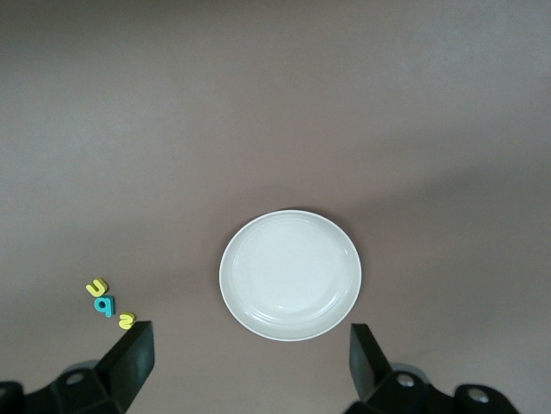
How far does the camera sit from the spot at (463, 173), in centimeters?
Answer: I'd estimate 45.6cm.
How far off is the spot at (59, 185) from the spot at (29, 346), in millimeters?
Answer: My estimate is 270mm.
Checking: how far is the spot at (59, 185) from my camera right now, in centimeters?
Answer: Depth: 46.1cm.
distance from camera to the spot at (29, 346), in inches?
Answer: The depth is 20.5in.
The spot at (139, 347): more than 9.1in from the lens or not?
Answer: Nope
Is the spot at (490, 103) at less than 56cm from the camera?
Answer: Yep
